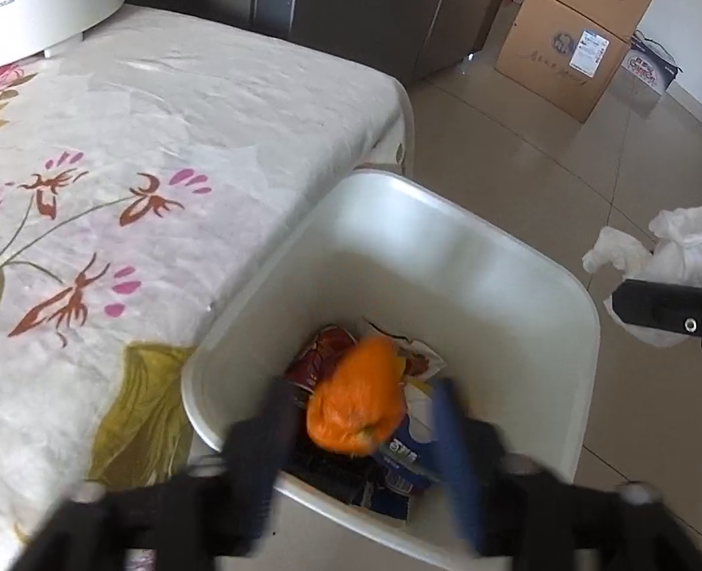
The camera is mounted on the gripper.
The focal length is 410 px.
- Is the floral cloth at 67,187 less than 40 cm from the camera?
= yes
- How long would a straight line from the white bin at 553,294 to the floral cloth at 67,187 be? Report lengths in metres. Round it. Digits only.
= 0.33
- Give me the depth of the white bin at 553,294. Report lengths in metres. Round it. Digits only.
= 0.28
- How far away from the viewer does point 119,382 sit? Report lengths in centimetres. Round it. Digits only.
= 13
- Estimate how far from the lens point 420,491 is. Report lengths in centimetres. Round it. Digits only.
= 36
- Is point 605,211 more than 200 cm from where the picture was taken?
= no
